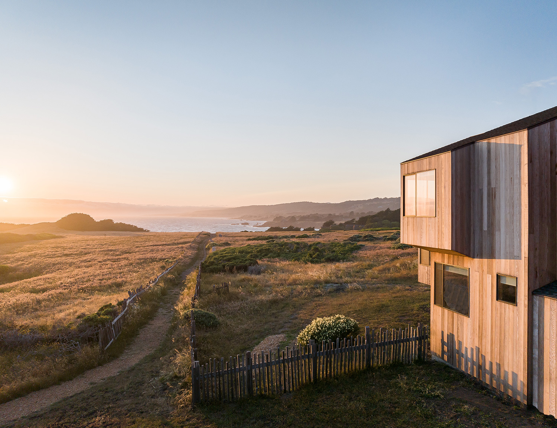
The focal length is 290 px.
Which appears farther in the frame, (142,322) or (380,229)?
(380,229)

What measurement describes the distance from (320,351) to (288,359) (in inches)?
40.2

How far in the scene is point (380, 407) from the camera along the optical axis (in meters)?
7.30

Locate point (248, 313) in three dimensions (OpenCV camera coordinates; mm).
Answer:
(-1589, 5326, 15391)

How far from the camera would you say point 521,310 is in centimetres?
677

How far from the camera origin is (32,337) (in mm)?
11602

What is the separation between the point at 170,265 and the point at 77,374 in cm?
2092

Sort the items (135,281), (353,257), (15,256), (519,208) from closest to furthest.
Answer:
(519,208) → (135,281) → (353,257) → (15,256)

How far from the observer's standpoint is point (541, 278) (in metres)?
6.87

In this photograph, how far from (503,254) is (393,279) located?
15.2m

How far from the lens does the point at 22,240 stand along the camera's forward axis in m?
55.7

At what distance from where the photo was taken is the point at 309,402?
7641mm

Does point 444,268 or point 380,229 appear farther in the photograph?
point 380,229

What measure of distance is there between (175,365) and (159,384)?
41.3 inches

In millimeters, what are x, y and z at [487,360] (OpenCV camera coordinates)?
(5610, 3952, 7695)

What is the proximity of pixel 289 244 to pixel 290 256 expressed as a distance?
8618mm

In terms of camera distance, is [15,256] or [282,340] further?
[15,256]

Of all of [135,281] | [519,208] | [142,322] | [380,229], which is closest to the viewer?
[519,208]

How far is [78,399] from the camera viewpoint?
8336 mm

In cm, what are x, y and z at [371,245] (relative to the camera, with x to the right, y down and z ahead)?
(1271, 434, 3906)

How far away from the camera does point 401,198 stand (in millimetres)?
10203

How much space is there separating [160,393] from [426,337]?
8.76 meters

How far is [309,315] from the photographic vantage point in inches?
580
